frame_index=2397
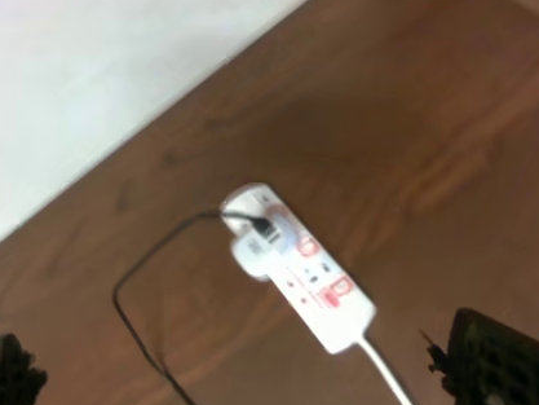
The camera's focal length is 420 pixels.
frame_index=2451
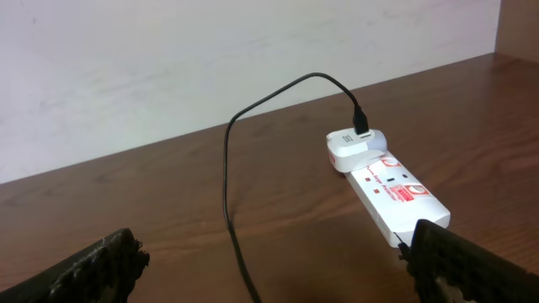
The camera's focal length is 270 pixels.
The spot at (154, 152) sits 59.4 cm from the camera.
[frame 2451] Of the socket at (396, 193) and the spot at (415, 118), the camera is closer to the socket at (396, 193).
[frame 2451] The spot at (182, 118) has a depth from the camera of 60.6 cm.
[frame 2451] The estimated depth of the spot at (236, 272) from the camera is 28.7 cm.
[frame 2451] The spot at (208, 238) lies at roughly 34.0 cm from the camera.
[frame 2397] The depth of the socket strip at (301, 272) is 45.7 cm.
